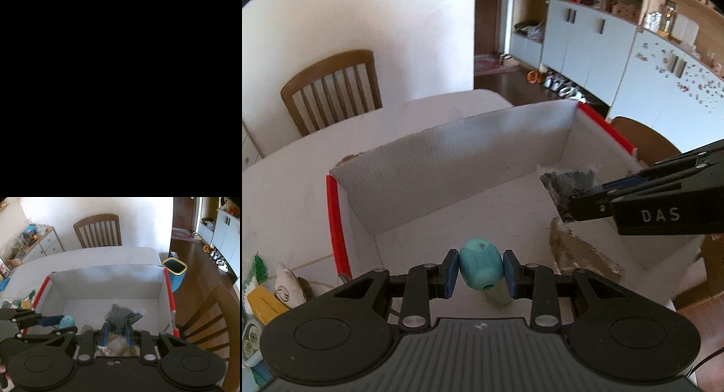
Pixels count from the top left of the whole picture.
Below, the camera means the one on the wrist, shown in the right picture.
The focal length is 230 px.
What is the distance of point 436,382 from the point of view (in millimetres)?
35

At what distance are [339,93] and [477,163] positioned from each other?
964 mm

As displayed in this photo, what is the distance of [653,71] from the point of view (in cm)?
106.0

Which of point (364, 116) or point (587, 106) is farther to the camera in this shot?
point (364, 116)

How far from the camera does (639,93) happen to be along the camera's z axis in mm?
1272

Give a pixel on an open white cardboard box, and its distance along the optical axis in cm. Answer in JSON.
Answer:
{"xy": [453, 169], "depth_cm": 22.7}

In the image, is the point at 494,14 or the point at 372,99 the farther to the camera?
the point at 494,14

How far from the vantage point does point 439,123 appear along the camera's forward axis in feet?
1.24

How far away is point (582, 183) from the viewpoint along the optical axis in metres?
0.17

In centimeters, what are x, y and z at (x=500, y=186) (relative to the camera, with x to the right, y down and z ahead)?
(2.5, -1.9, 29.1)

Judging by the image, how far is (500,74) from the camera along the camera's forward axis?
2279 mm

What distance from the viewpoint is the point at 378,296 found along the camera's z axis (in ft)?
0.24

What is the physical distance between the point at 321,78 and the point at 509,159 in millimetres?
984

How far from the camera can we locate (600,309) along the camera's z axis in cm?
5.9

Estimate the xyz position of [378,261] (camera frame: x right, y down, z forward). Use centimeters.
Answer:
(-10.4, 6.2, 20.6)

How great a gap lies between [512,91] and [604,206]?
217.6cm

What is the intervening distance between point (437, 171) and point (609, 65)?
77.03 inches

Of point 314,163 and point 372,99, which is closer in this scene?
point 314,163
